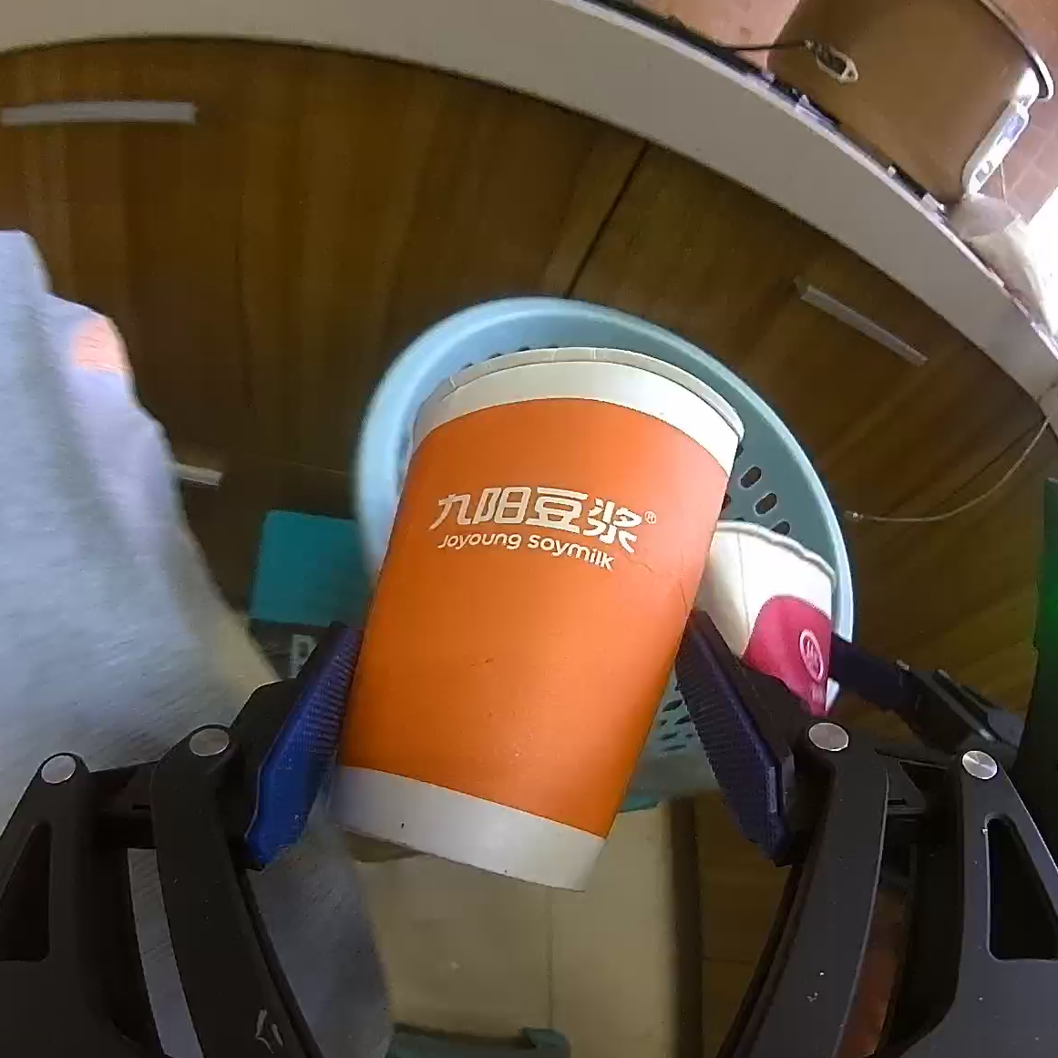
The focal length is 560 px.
Q1. Is the tall orange soymilk cup more than 100 mm in width? Reply YES or NO.
A1. NO

Q2. Checking: how far is the tall orange soymilk cup from my camera right now, in millimetres? Answer in a sentence.
A2. From the look of it, the tall orange soymilk cup is 106 mm from the camera.

